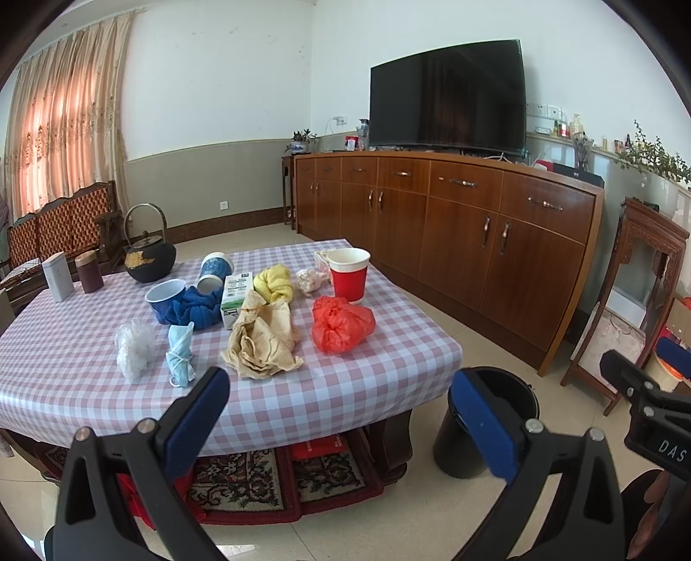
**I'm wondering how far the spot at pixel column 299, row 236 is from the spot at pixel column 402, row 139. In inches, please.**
They're about 51.5 in apart.

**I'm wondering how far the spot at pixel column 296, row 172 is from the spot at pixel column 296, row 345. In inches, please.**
They're about 88.7 in apart.

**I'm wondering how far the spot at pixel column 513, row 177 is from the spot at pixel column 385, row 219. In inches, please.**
They're about 31.0 in apart.

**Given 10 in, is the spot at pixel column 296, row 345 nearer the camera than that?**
no

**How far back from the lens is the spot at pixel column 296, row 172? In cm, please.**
223.3 cm, roughly.

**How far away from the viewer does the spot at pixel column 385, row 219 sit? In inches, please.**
Roughly 56.8 in from the viewpoint.

